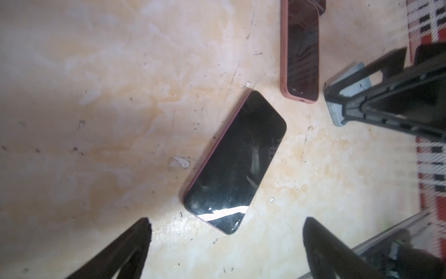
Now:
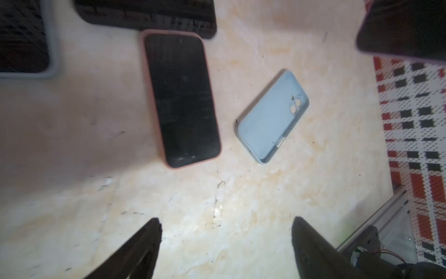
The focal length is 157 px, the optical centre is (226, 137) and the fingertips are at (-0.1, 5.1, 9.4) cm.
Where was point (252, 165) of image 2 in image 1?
[330, 124]
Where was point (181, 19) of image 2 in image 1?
out of view
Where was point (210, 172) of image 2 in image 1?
[305, 114]
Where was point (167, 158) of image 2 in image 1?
[287, 84]
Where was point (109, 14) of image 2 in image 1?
out of view
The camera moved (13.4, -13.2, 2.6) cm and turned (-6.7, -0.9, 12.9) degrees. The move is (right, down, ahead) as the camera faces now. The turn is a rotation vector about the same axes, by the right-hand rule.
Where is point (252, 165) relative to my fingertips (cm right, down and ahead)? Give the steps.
Same point in image 1: (330, 124)
Lens distortion: small
With the camera's turn undone = (330, 124) rotated by (6.7, 0.9, -12.9) degrees = (328, 81)
Disparity in y = 81 − 165 = -84 px
Pixels from centre = 81 − 137 = -56 px
Depth = (focal length × move down − pixels from centre × move ahead) ÷ disparity = (157 × (-13.2) − (-56) × 2.6) ÷ (-84) = (-2072.4 − (-145.6)) ÷ (-84) = -1926.8 ÷ (-84) = 22.9 cm
Right of the camera ≈ 3.9 cm
Down from the camera ≈ 3.7 cm
From the fingertips = (right, down, depth) − fingertips = (3.9, 3.7, 22.9) − (-0.1, 5.1, 9.4) = (4.0, -1.4, 13.5) cm
Between the fingers? no
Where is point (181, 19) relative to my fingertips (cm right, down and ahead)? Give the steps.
Same point in image 1: out of view, so can't triangulate
Depth ≈ 19.4 cm
Right of the camera ≈ -5.5 cm
Down from the camera ≈ -13.7 cm
From the fingertips = (right, down, depth) − fingertips = (-5.5, -13.7, 19.4) − (-0.1, 5.1, 9.4) = (-5.4, -18.8, 10.0) cm
Between the fingers? no
